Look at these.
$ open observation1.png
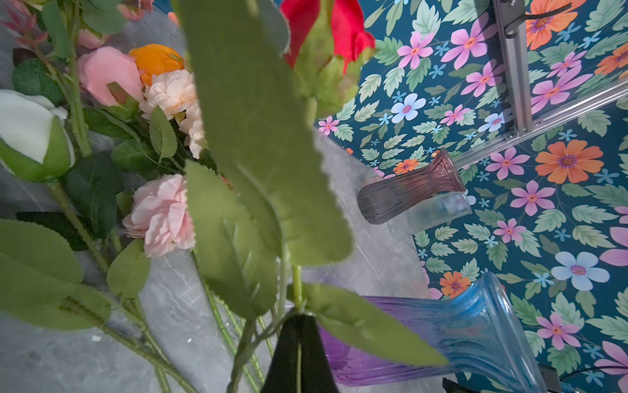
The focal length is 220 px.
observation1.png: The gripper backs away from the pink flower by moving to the right.
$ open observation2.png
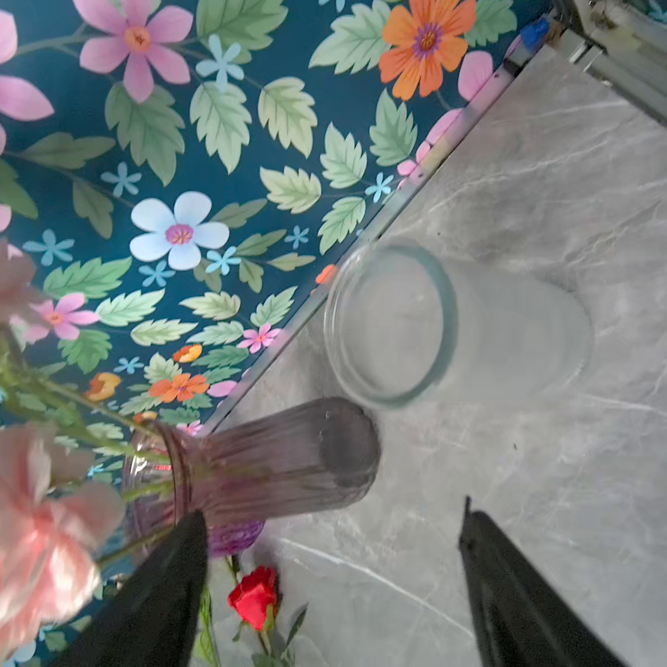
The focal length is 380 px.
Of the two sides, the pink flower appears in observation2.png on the left.
